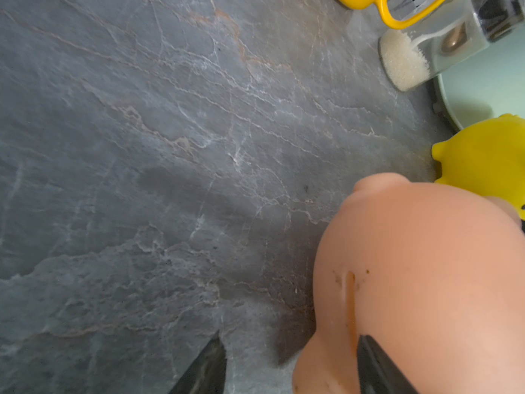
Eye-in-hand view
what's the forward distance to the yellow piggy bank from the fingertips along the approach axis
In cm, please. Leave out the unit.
18.1
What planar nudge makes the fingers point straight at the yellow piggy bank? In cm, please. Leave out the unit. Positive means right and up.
20.7, 0.9
